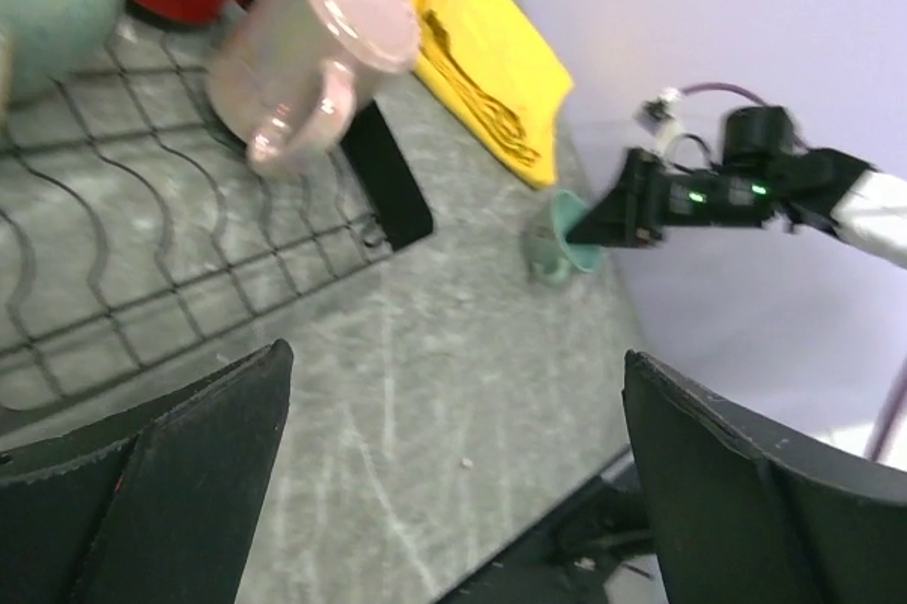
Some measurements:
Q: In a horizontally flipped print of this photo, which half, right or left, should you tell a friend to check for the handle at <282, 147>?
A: right
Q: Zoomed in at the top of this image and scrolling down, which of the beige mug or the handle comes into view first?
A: the beige mug
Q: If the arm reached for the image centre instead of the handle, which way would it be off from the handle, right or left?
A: right
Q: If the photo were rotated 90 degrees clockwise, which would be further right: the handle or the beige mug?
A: the beige mug
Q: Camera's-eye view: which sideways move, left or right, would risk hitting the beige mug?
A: left
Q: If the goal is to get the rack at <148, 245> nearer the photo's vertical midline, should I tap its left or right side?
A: left
